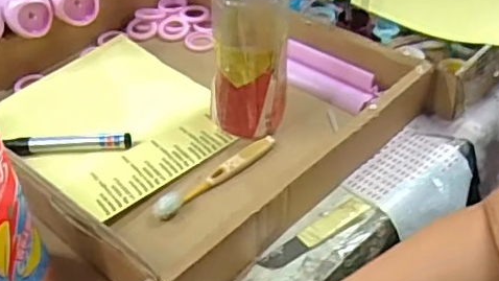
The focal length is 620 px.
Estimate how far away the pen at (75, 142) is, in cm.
59.7
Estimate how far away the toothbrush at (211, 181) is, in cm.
55.6
